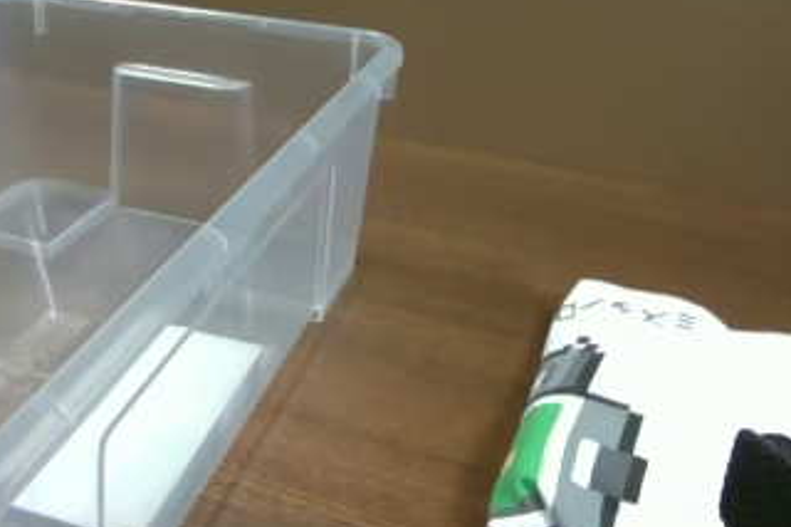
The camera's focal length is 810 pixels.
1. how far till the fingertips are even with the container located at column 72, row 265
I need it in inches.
12.7
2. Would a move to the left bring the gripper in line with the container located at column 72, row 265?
yes
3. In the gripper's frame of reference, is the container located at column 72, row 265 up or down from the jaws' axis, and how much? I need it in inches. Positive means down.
6.6
